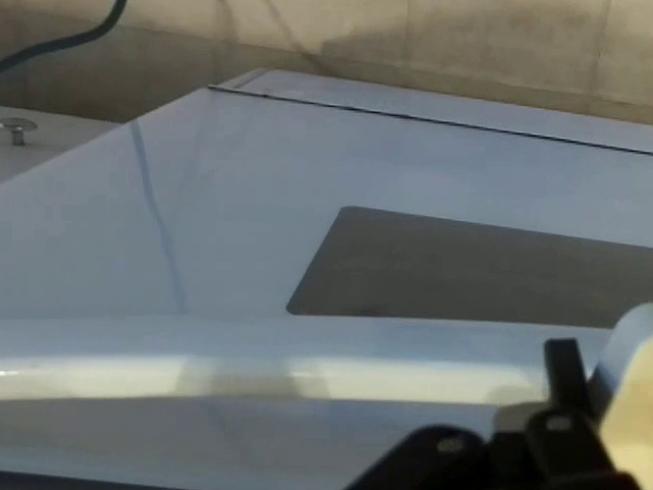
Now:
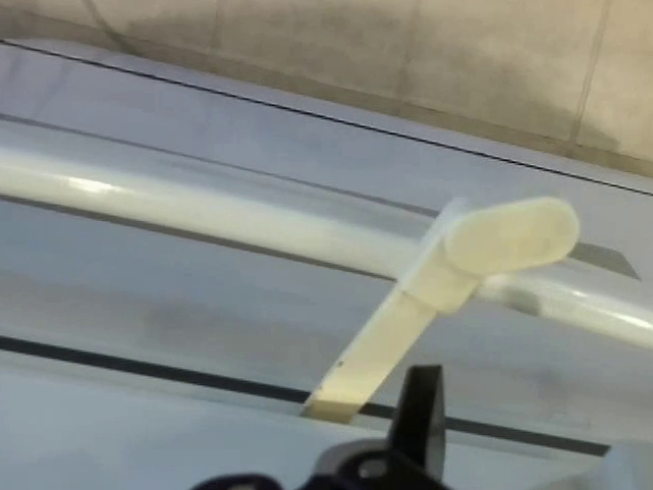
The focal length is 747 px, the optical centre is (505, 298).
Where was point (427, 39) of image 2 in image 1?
[617, 31]
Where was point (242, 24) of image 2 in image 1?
[432, 34]
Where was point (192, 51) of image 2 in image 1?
[383, 65]
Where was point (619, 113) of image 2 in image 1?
out of view
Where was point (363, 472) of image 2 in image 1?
on the gripper
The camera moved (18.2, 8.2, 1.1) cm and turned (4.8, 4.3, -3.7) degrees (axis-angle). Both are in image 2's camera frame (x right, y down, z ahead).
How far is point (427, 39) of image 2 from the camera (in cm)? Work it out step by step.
In image 1: (617, 31)
Lens distortion: small
With the camera's turn undone = (617, 31) rotated by (-4.8, -4.3, 3.7) degrees = (573, 107)
Disparity in x = 573 - 427 = 146 px
Pixels from centre = 573 - 505 = 68 px
Depth = (focal length * move right - pixels from centre * move ahead) / disparity = (747 * 18.2 - 68 * 1.1) / 146 = (13595.4 - 74.8) / 146 = 13520.6 / 146 = 92.6 cm
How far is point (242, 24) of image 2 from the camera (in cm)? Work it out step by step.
In image 1: (432, 34)
Lens distortion: small
With the camera's turn undone = (432, 34) rotated by (-4.8, -4.3, 3.7) degrees = (393, 95)
Disparity in x = 393 - 242 = 151 px
Pixels from centre = 393 - 505 = -112 px
Depth = (focal length * move right - pixels from centre * move ahead) / disparity = (747 * 18.2 - (-112) * 1.1) / 151 = (13595.4 - (-123.2)) / 151 = 13718.6 / 151 = 90.9 cm
